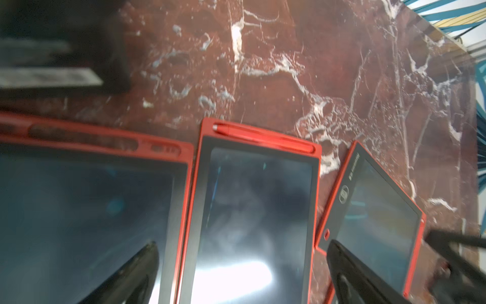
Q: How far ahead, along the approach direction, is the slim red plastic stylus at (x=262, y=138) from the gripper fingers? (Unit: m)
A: Roughly 0.099 m.
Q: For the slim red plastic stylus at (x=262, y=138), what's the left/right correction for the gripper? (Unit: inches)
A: Right 0.8 in.
